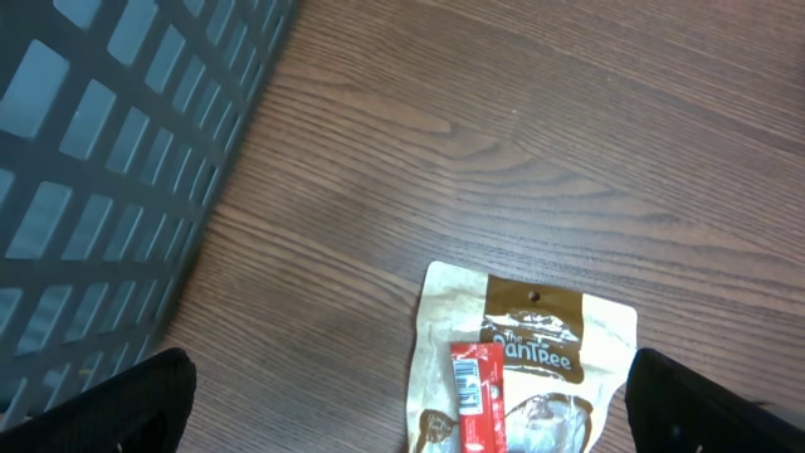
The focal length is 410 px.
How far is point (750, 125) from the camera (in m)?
0.32
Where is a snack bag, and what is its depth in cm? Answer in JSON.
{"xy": [566, 332], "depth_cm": 27.7}
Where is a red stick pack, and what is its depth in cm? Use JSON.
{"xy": [479, 357], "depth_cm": 26.1}
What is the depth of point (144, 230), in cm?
20.4
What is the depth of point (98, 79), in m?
0.14
